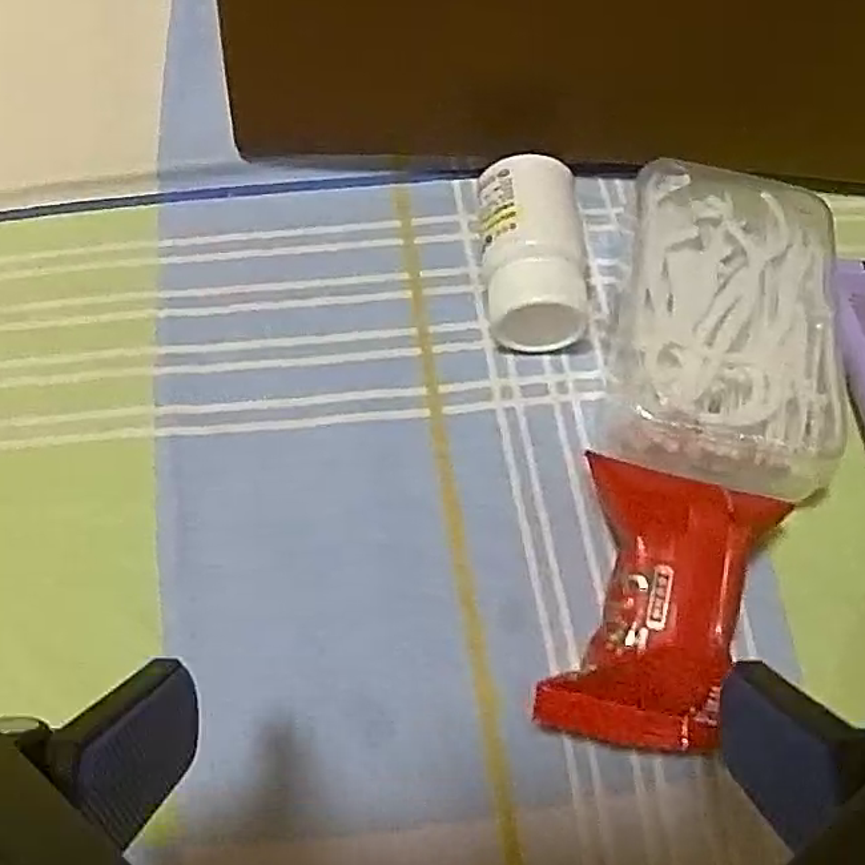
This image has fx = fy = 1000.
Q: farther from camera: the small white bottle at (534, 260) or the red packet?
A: small white bottle
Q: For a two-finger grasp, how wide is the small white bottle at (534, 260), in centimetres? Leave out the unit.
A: 2.6
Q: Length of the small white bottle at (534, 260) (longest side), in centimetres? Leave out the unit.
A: 5.3
